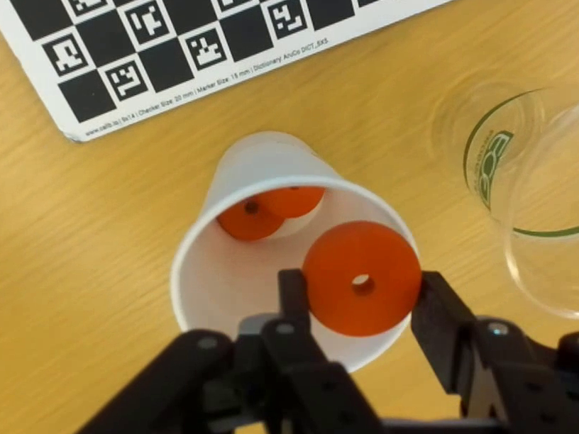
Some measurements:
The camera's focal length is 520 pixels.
Q: Can you tell me which is farther away, pixel x=10, y=420 or pixel x=255, y=153?
A: Pixel x=10, y=420.
Q: which is deeper pixel x=40, y=167 or pixel x=560, y=422
A: Pixel x=40, y=167.
Q: Distance of pixel x=194, y=154 from the lens? Round it. Spell it out.
A: Twenty-seven centimetres.
Q: Pixel x=62, y=239 — depth? Round it. Spell it out.
A: Twenty-eight centimetres.
